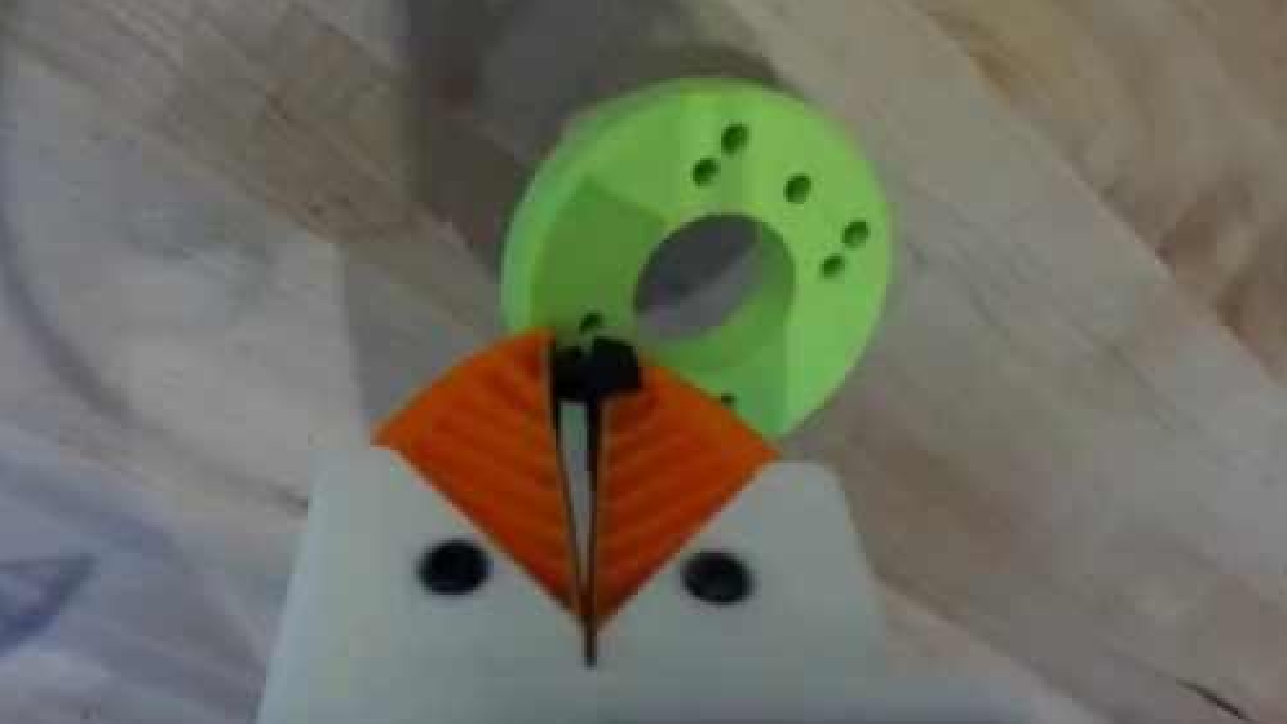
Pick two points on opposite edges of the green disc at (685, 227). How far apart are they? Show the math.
Actual size ≈ 8.2 cm
Endpoints: (538, 165), (883, 311)
Apparent size = √((883 − 538)² + (311 − 165)²) = 375 px
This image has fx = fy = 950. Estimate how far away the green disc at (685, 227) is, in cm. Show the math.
Depth = focal length × actual size / apparent size = 950 × 8.2 / 375 = 20.8 cm
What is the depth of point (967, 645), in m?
0.36
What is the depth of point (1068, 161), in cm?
26.6
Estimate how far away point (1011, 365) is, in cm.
29.7
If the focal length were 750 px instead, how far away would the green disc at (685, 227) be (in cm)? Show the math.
Depth = focal length × actual size / apparent size = 750 × 8.2 / 375 = 16.4 cm
